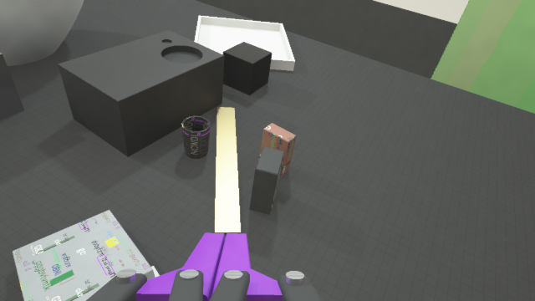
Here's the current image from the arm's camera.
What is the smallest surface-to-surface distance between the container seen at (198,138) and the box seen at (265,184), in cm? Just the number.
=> 7.1
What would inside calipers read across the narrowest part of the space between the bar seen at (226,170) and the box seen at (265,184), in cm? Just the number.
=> 1.0
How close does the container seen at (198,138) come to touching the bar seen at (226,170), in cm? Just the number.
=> 0.9
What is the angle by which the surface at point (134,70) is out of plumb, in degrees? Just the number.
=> 90
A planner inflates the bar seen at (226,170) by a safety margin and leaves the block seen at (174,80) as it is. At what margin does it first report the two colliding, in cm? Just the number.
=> 0.4
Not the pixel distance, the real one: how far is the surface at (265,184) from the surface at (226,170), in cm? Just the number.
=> 7.6
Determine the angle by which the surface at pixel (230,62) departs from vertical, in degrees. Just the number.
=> 0
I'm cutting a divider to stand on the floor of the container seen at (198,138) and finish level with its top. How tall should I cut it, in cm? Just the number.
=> 3.6
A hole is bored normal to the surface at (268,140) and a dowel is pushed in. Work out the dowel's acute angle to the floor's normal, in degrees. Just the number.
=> 90
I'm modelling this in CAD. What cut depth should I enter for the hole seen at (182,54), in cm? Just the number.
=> 0.9
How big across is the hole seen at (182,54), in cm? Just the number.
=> 5.0
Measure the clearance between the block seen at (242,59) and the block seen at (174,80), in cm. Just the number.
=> 4.1
